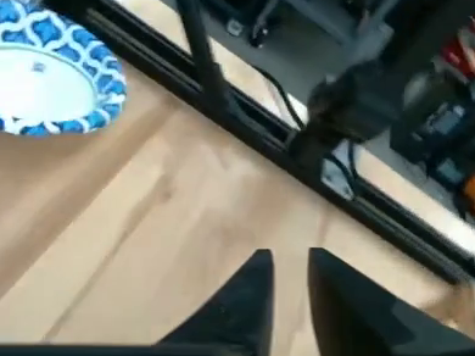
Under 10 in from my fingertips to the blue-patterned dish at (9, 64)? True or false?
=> False
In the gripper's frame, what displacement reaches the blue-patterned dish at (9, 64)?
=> 10.3 in left, 1.6 in up, 13.1 in forward
